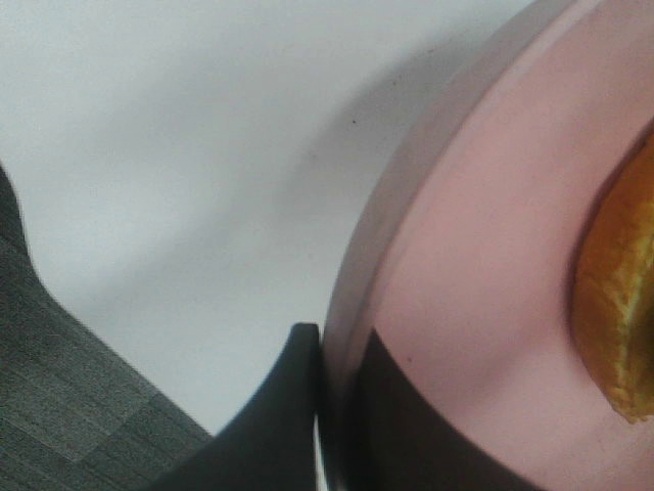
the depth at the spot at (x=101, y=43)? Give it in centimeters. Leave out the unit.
18.1
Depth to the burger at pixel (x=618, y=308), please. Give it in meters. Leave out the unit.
0.131
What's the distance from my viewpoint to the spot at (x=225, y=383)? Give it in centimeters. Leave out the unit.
23.7
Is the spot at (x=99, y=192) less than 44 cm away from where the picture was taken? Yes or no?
yes
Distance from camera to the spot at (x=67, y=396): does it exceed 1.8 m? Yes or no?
no
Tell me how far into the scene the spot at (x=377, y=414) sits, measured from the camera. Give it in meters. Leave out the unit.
0.079
